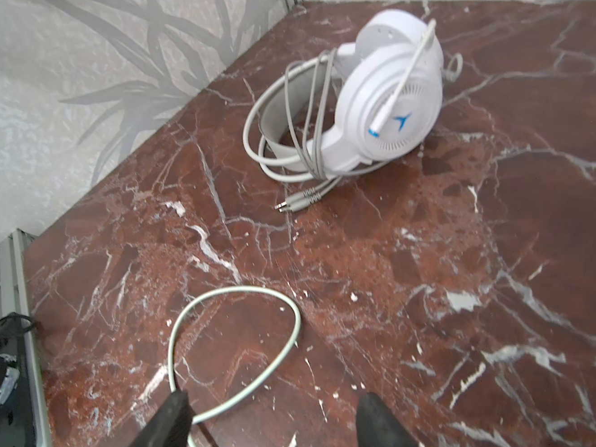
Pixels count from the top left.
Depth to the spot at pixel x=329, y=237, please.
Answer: about 304 millimetres
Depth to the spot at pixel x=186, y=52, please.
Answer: about 609 millimetres
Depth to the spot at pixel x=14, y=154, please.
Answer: about 482 millimetres
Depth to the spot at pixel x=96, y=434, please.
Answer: about 259 millimetres
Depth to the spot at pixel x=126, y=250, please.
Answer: about 390 millimetres
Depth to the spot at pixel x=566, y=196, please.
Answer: about 260 millimetres
